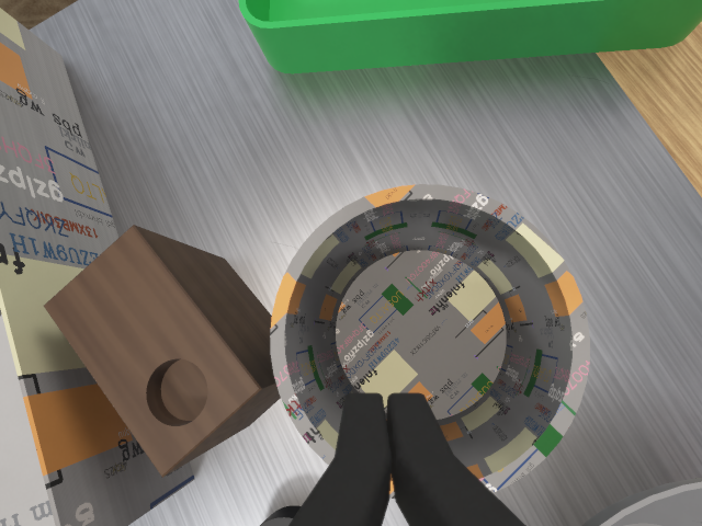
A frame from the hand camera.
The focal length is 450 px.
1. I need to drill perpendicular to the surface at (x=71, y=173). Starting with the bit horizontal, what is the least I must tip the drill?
~0 deg
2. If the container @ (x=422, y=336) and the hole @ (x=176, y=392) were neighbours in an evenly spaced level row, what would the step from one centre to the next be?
~7 cm
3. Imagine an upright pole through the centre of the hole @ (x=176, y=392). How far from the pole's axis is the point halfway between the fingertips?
~6 cm
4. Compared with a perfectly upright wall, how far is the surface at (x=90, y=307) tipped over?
~90 deg
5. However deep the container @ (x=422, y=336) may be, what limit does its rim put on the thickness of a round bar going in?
~7 cm
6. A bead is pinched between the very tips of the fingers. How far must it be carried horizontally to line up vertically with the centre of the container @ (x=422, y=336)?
~2 cm
